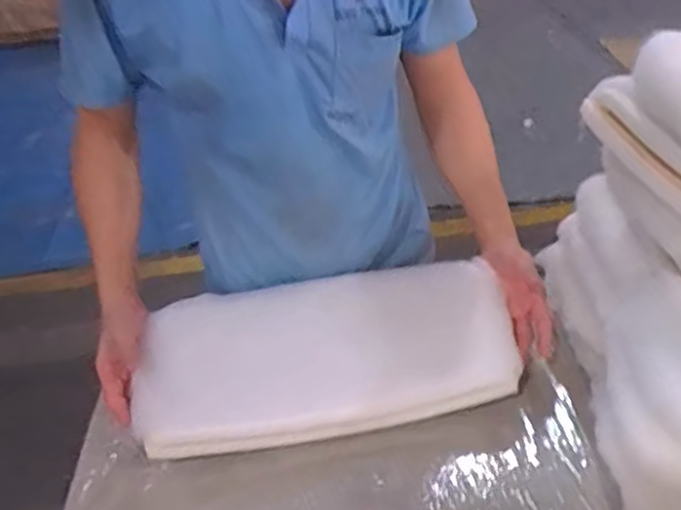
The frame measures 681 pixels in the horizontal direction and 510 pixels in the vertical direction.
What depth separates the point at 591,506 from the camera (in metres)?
0.698

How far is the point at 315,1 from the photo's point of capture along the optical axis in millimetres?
757

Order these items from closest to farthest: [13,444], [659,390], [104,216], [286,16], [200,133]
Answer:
1. [659,390]
2. [286,16]
3. [200,133]
4. [104,216]
5. [13,444]

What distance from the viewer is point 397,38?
834 millimetres

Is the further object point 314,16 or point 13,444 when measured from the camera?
point 13,444

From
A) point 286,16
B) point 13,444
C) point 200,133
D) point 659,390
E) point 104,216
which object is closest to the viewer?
point 659,390

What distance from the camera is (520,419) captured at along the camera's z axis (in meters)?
0.897

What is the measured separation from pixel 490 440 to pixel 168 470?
412mm

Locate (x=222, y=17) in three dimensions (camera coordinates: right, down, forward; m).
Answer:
(-0.123, -0.249, 0.721)

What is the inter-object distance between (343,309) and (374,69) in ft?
1.029

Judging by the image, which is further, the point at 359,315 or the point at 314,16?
the point at 359,315

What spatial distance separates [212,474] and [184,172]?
1.419 ft

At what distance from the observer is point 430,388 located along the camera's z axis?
82.4 centimetres

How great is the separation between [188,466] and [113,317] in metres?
0.209

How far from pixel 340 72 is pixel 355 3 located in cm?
8.0

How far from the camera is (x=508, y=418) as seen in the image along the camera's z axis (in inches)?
34.82

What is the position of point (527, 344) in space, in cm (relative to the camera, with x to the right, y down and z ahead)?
(24.7, 11.8, 88.4)

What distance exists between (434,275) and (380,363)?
5.76 inches

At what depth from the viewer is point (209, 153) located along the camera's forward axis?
0.956 m

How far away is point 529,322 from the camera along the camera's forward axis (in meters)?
0.887

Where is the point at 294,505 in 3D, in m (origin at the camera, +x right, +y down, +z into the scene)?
(-0.052, 0.290, 0.790)

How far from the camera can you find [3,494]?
182.6 centimetres

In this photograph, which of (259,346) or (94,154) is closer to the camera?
(259,346)
